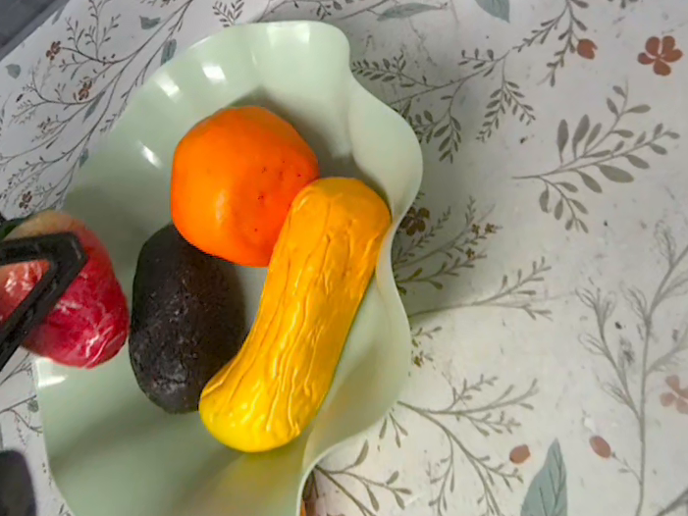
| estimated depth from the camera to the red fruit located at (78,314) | 0.308 m. |
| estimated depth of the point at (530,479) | 0.268 m. |
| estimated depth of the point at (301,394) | 0.295 m. |
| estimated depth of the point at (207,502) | 0.301 m. |
